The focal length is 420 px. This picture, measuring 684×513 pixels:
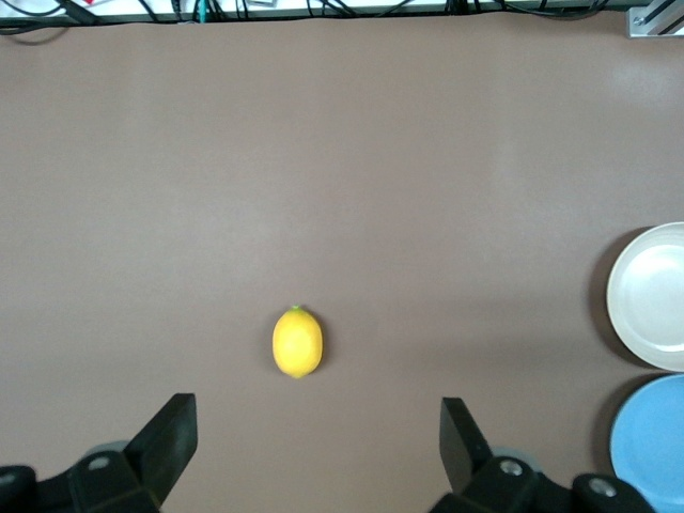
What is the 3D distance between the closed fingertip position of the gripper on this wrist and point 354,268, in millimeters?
385

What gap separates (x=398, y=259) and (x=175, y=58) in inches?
15.90

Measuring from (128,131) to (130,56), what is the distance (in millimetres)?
105

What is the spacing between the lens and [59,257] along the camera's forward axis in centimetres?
55.1

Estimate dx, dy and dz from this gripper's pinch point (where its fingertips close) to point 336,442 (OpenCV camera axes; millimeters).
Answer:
(-2, 179, 384)

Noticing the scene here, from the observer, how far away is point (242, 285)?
1.793 feet

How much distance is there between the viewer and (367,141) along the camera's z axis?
0.547 m

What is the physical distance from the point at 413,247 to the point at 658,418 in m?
0.389

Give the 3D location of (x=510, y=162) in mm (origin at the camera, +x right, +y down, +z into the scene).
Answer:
(218, -130, 544)

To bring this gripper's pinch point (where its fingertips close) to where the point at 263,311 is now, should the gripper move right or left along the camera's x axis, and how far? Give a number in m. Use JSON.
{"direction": "left", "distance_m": 0.098}

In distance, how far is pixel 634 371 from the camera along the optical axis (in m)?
0.541

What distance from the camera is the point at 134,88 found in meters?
0.554

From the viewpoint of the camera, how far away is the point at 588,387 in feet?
1.779

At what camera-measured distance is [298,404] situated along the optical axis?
54.8cm

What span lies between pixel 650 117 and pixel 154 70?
66.7 centimetres

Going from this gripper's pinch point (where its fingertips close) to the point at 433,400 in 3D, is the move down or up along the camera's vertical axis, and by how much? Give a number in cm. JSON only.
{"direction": "down", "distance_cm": 12.2}

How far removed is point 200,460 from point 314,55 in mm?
566

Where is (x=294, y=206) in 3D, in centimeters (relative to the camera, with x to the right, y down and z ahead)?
(-6.7, -7.1, 54.6)

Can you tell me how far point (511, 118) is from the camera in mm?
547

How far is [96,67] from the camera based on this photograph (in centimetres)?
55.7

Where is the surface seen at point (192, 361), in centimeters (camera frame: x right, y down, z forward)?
(-20.2, 13.4, 54.8)

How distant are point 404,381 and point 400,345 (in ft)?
0.155
